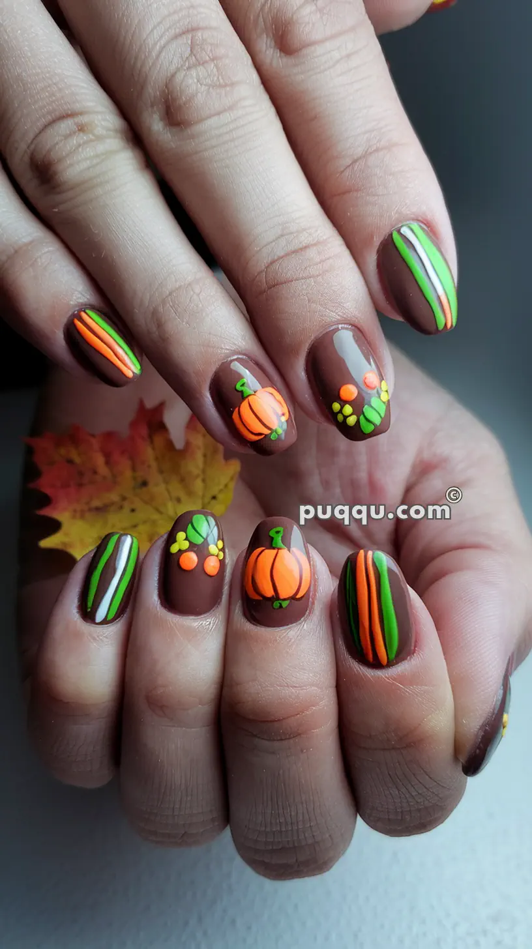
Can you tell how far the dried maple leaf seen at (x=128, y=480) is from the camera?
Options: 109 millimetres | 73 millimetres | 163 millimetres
163 millimetres
